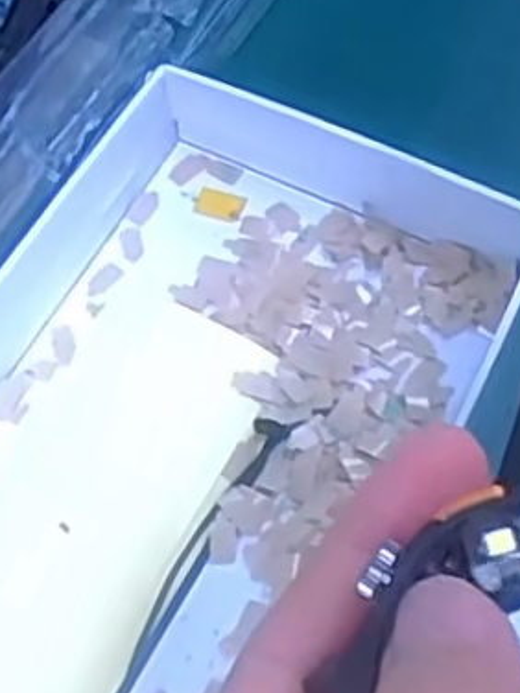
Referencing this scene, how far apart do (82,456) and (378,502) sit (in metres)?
0.10

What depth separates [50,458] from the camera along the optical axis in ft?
0.75

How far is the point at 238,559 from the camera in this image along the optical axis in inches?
8.71

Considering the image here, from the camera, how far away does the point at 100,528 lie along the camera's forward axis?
0.726ft

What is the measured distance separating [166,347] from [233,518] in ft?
0.14

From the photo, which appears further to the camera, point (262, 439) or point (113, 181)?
point (113, 181)

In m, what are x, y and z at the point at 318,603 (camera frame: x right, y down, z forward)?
(0.008, 0.033, 0.144)

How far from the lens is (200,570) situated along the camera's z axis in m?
0.22

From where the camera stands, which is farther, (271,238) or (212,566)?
(271,238)

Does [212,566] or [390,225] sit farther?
[390,225]

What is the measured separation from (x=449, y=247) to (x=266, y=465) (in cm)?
6.7

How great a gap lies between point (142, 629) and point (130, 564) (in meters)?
0.01

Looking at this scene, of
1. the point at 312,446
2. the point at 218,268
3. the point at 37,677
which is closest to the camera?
the point at 37,677

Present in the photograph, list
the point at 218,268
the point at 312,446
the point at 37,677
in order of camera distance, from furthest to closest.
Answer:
the point at 218,268 → the point at 312,446 → the point at 37,677

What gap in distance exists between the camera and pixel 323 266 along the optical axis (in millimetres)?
251

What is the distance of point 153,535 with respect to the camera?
0.22 meters

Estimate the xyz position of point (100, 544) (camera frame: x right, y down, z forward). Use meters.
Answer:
(-0.032, 0.039, 0.219)

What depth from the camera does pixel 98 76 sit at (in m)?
0.24

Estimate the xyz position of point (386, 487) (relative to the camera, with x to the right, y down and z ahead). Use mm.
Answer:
(17, 19, 149)

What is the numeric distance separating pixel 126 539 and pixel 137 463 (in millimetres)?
16

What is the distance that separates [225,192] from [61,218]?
4.0 centimetres

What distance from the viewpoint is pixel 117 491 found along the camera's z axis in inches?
8.86

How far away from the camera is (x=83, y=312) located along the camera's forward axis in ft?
0.82
